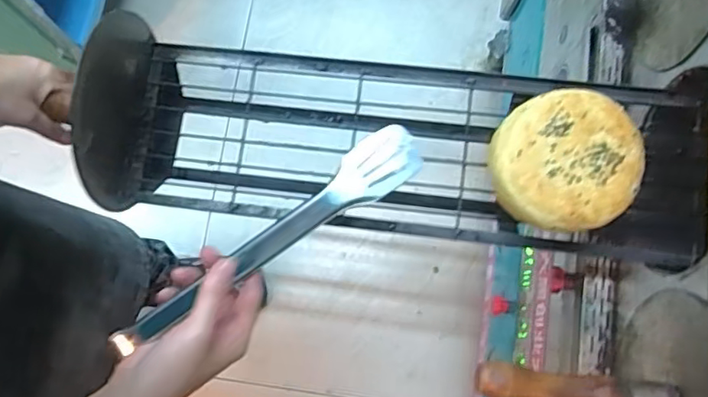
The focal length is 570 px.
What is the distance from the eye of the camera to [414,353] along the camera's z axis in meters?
1.165

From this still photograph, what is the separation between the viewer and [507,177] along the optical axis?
460 millimetres

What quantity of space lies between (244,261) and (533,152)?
0.795 ft

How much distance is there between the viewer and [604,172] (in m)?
0.456

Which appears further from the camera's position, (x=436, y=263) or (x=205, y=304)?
(x=436, y=263)

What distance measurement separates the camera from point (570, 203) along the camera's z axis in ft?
1.485

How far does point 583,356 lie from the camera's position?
574mm

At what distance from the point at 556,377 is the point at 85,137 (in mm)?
428

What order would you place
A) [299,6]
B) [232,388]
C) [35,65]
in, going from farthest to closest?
[299,6], [232,388], [35,65]

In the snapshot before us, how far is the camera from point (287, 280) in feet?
3.868

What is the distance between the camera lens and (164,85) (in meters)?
0.573

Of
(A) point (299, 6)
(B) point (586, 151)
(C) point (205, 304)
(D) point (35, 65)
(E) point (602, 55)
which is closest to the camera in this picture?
(C) point (205, 304)

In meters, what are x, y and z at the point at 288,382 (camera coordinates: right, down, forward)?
(-0.130, 0.368, 1.145)

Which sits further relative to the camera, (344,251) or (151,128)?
(344,251)

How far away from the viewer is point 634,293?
578 millimetres

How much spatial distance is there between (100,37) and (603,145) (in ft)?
1.571

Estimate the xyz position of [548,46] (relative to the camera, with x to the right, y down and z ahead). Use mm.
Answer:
(268, -210, 792)

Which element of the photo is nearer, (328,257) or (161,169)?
(161,169)

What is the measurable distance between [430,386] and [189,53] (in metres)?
0.842

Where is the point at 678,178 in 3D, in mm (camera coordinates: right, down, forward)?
(321, -20, 568)

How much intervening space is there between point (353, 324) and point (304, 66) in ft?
2.358

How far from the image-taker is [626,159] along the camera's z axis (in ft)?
1.501

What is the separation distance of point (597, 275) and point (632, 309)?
46 mm
